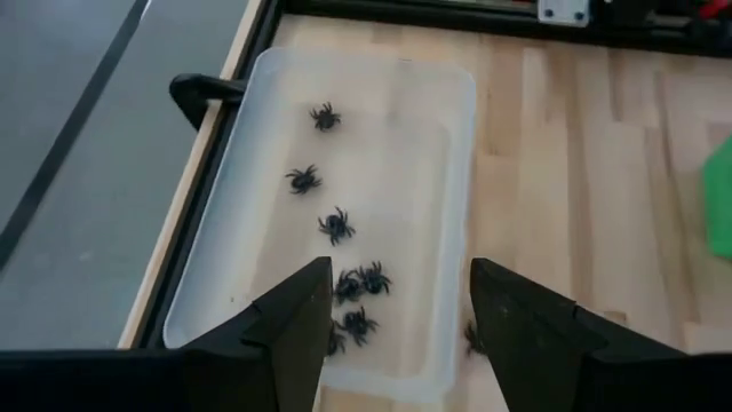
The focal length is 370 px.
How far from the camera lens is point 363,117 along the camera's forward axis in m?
0.36

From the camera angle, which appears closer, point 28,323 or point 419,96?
point 419,96

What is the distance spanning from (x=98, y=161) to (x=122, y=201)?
0.20 meters

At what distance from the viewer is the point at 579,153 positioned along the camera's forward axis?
0.35 meters

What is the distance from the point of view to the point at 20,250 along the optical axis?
1227 mm

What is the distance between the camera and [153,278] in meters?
0.30

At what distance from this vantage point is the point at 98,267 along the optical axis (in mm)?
1198

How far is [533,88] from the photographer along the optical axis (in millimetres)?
373

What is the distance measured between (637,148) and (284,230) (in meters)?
0.34

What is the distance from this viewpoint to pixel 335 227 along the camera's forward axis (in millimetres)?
322

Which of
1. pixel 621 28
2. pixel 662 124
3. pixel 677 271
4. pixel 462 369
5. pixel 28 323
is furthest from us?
pixel 28 323

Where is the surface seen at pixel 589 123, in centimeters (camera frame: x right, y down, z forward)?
(21.4, -8.4, 35.7)

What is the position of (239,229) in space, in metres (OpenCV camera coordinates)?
(-0.112, 0.017, 0.319)

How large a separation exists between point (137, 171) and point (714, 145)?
150.2 centimetres

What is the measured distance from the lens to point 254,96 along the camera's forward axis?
315 mm

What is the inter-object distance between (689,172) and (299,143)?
0.36 meters

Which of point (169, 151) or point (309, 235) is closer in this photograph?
point (309, 235)
